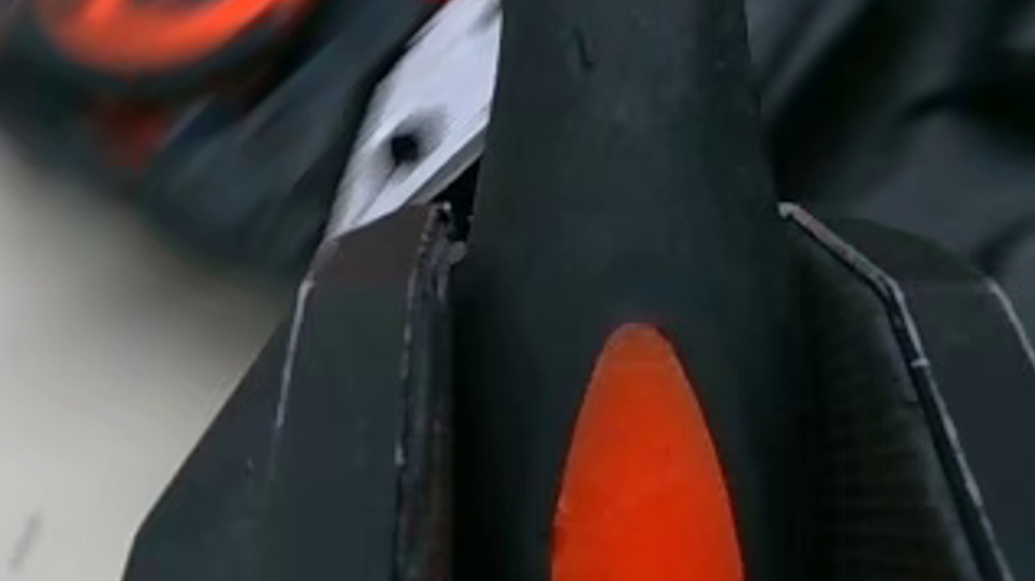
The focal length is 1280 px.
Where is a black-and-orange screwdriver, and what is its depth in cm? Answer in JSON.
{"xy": [635, 357], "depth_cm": 7.2}
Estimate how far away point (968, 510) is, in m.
0.06
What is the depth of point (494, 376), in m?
0.07
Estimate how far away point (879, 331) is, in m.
0.07
